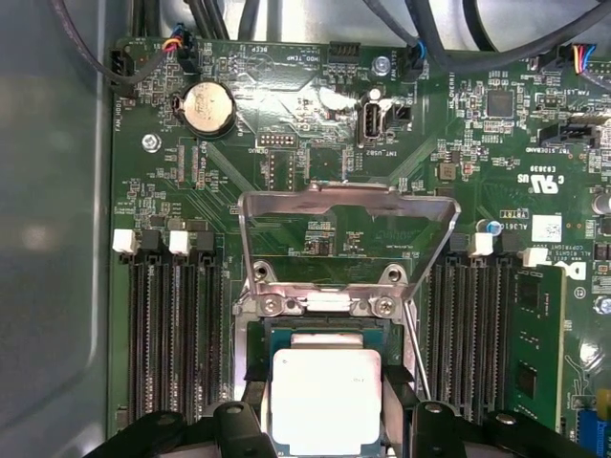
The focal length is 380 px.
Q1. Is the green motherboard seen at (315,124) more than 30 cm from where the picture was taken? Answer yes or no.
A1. no

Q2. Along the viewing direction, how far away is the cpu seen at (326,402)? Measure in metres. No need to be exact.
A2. Roughly 0.14 m.

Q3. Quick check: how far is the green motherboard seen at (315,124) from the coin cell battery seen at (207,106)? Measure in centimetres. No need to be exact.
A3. Around 5 cm.

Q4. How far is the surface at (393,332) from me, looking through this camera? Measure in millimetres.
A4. It's roughly 162 mm from the lens.

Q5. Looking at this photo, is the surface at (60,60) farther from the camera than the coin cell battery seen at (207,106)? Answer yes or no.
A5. no

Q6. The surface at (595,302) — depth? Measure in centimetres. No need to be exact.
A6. 17 cm or so.

